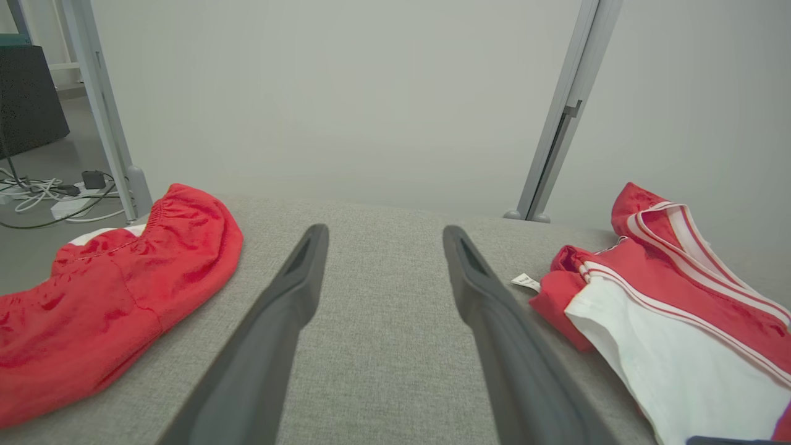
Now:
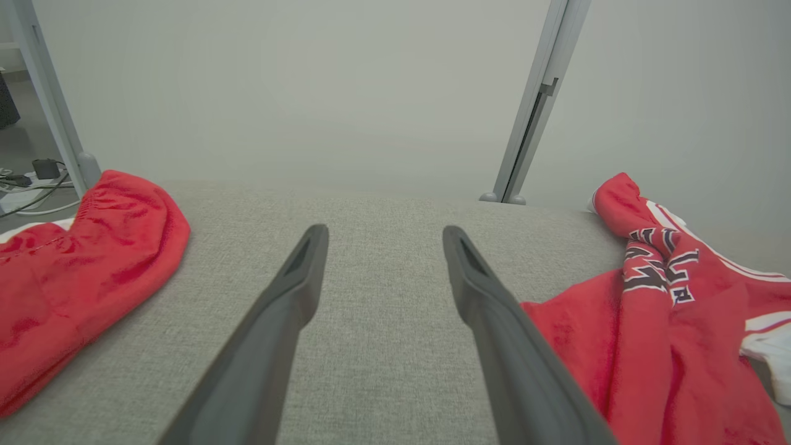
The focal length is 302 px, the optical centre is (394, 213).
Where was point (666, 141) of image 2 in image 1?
[692, 161]
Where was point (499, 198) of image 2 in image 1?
[523, 216]
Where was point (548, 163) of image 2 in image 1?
[572, 182]
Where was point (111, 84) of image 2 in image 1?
[163, 105]
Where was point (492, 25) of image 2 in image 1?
[517, 51]
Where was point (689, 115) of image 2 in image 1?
[716, 137]
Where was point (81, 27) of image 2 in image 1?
[139, 53]
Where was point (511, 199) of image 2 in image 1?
[535, 218]
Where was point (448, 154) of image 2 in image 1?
[472, 172]
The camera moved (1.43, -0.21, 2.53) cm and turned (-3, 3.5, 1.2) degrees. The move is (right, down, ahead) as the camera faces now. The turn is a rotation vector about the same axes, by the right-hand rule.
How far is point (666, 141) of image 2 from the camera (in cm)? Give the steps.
Same point in image 1: (692, 161)
Lens distortion: too large to triangulate
Depth: about 63.2 cm
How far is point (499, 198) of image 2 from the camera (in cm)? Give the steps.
Same point in image 1: (523, 216)
Lens distortion: small
Corrected for the turn = (523, 216) rotated by (3, -3.5, -1.2) degrees = (502, 198)
Disparity in x = 502 - 499 = 3 px, too small to triangulate
Depth: about 72.6 cm
